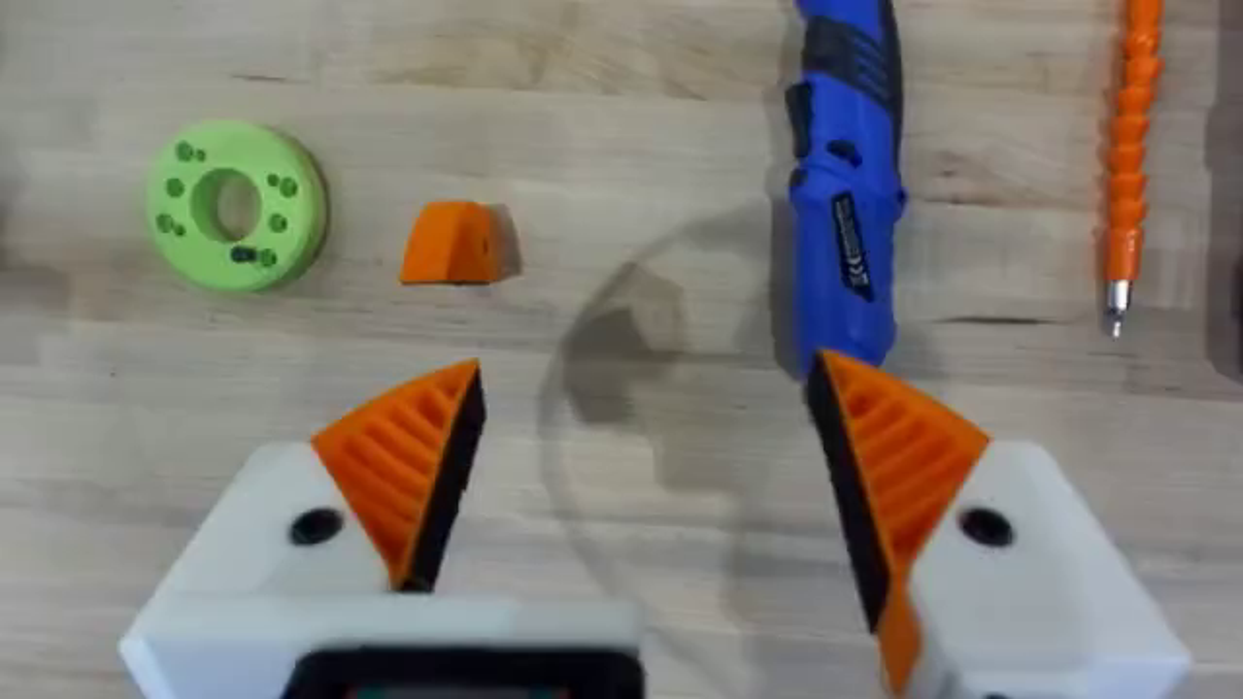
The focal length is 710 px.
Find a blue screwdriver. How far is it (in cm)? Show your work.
Location: (843, 175)
Endpoints: (788, 190), (903, 188)
Span in pixels = sqrt((903 - 788)^2 + (190 - 188)^2) = 115 px
Real span ≈ 5.3 cm
Depth = focal length * real span / span in pixels = 710 * 5.3 / 115 = 32.7 cm
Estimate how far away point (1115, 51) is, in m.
0.358
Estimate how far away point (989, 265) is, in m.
0.368
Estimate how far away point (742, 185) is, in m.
0.371
